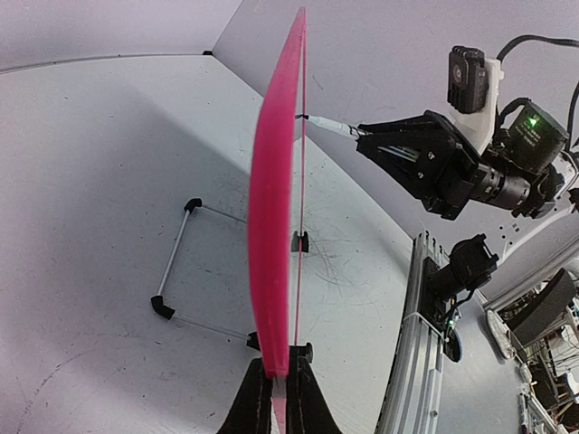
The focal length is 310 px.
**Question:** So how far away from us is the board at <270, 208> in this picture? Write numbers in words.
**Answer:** Five centimetres

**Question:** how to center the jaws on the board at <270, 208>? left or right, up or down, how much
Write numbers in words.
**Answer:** Left by zero centimetres; up by seven centimetres

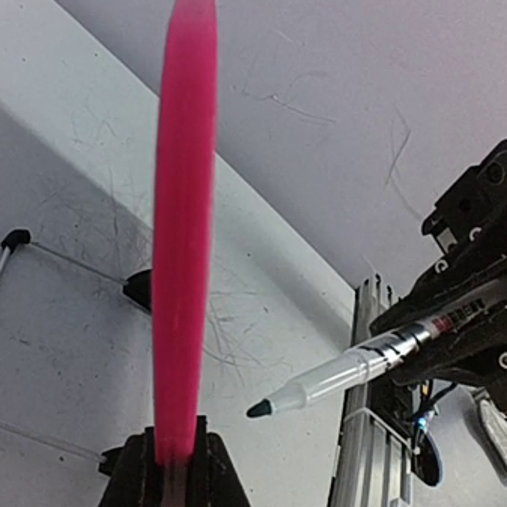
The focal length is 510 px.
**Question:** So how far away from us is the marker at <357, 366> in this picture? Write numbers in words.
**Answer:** Twelve centimetres

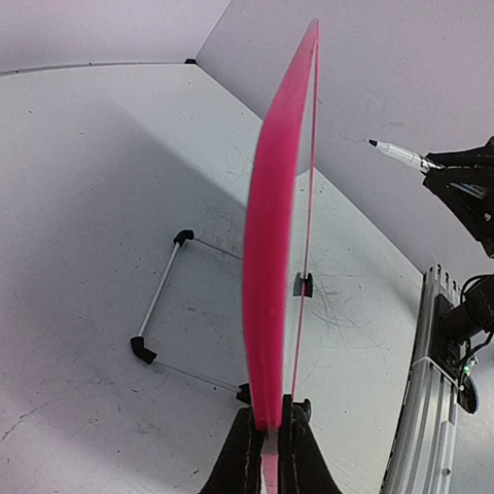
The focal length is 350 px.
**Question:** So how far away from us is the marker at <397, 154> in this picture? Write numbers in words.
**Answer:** Twenty-three centimetres

